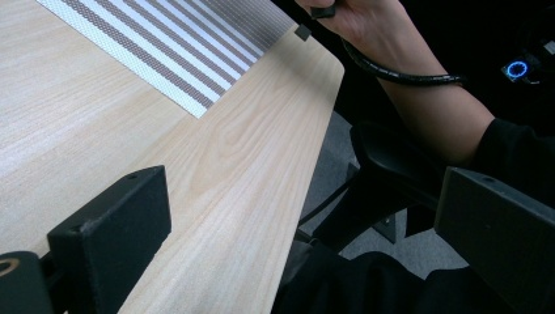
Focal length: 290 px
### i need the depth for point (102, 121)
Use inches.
Around 6.2 inches

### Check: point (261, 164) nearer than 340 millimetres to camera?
Yes

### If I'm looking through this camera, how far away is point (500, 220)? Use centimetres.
Around 7.2 centimetres

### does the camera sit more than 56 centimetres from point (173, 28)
No

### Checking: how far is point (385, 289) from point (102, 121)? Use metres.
Around 0.260 metres

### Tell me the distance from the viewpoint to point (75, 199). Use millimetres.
Around 127 millimetres

